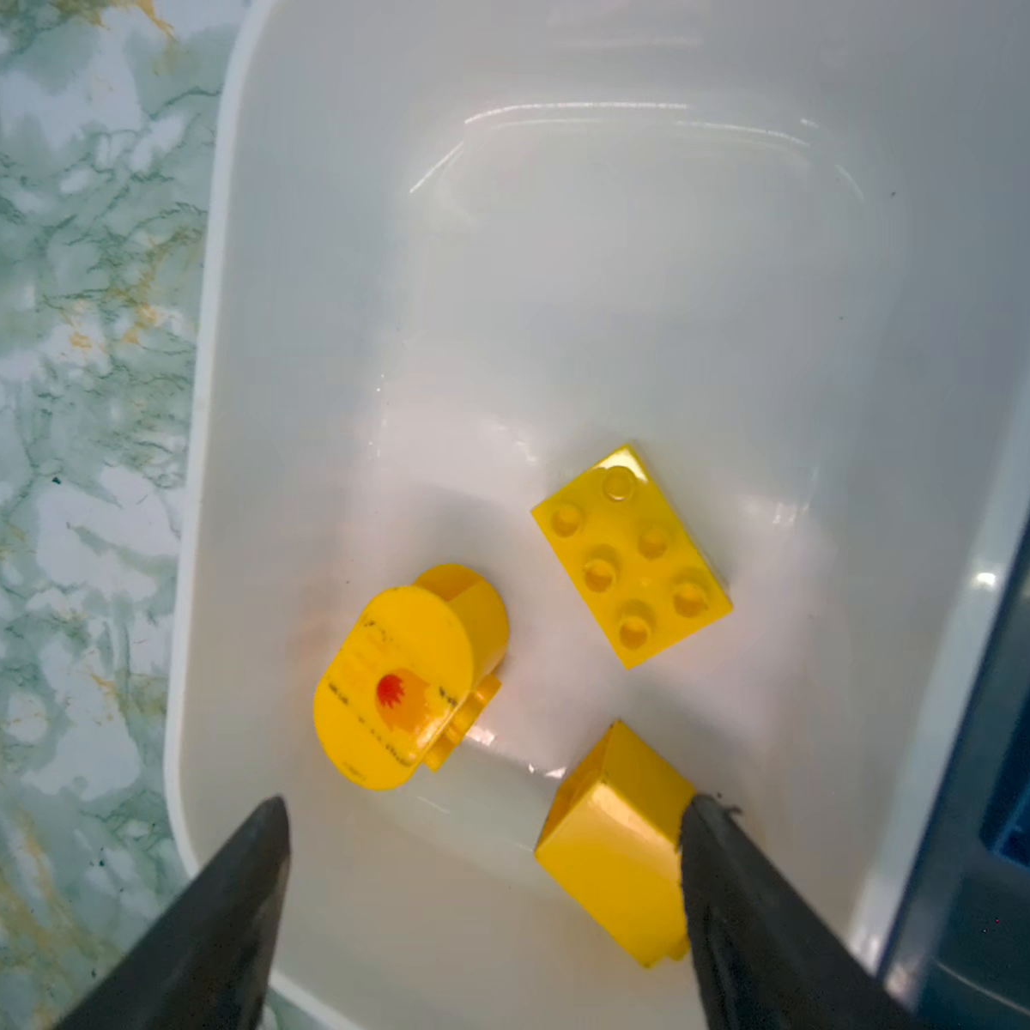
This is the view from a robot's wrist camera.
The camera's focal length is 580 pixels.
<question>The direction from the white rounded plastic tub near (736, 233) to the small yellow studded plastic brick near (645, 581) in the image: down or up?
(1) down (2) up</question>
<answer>1</answer>
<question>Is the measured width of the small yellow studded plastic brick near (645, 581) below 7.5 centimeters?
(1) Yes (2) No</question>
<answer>1</answer>
